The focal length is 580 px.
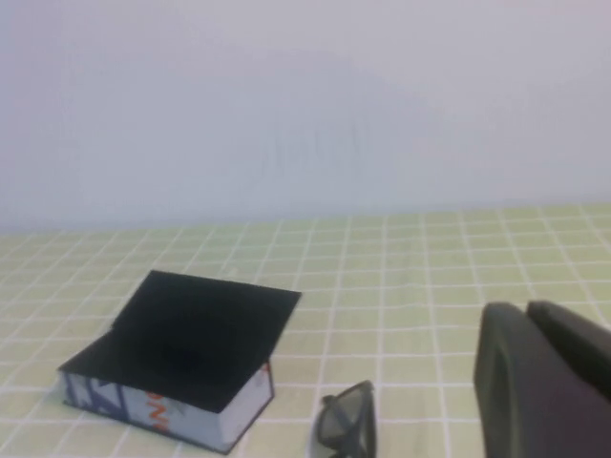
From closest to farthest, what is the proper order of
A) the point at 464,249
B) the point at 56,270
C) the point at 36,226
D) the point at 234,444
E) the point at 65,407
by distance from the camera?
the point at 234,444
the point at 65,407
the point at 464,249
the point at 56,270
the point at 36,226

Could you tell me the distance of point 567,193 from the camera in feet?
2.418

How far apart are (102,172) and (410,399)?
1.816ft

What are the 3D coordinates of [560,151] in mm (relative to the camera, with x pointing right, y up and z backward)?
(315, 110, -715)

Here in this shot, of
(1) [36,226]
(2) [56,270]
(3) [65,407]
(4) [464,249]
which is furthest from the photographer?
(1) [36,226]

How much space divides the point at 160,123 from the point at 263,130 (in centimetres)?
13.6

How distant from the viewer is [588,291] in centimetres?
54.8

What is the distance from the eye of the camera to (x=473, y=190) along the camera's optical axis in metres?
0.749

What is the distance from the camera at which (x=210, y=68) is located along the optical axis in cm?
71.7

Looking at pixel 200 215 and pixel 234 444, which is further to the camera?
pixel 200 215

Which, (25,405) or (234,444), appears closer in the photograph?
(234,444)

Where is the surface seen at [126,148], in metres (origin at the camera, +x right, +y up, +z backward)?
(-0.237, 0.125, -0.781)

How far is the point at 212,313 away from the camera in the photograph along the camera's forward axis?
0.489m

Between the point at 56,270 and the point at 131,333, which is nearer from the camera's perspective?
the point at 131,333

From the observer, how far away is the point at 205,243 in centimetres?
75.9

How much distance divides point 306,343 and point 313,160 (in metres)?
0.306

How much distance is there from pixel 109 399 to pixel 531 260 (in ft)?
1.425

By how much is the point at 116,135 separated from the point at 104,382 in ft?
1.392

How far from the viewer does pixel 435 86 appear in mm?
696

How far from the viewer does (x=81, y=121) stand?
771 mm

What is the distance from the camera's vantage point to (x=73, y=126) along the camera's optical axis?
2.544 ft

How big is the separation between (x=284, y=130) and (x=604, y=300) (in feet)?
1.359

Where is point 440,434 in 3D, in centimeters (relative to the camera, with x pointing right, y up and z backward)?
(9.4, -13.3, -40.0)
